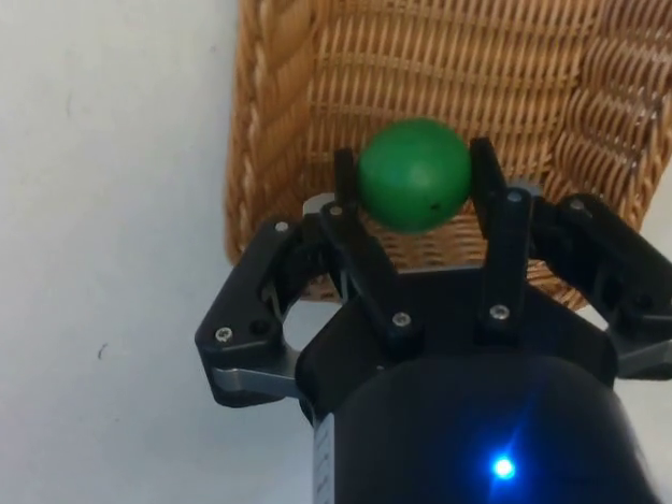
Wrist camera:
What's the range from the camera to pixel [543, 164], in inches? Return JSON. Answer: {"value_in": 13.4}
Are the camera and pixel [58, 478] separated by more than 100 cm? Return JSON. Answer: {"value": false}
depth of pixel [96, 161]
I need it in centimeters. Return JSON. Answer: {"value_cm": 35.5}
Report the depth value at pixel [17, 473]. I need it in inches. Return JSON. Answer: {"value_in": 20.1}
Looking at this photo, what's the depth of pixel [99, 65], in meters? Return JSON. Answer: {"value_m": 0.324}
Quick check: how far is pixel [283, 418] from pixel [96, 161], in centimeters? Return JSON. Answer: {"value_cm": 22.7}
